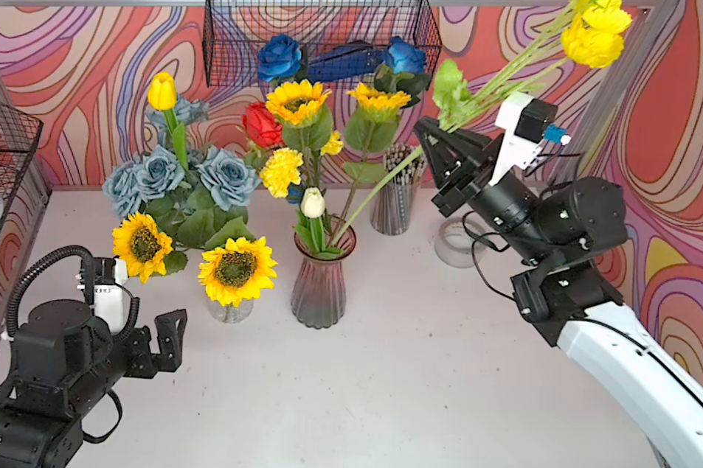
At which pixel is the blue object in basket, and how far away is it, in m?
(355, 59), 0.917 m
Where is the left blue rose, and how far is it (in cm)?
(279, 57), 75.5 cm
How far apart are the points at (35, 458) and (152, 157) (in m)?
0.419
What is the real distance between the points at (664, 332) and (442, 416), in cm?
41.9
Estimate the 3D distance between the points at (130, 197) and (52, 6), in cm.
43.2
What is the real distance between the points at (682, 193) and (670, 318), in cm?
21.3
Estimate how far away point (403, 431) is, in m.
0.881
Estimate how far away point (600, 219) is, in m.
0.503
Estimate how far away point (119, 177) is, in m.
0.768
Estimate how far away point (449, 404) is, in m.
0.913
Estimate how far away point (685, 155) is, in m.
0.880
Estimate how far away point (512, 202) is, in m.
0.579
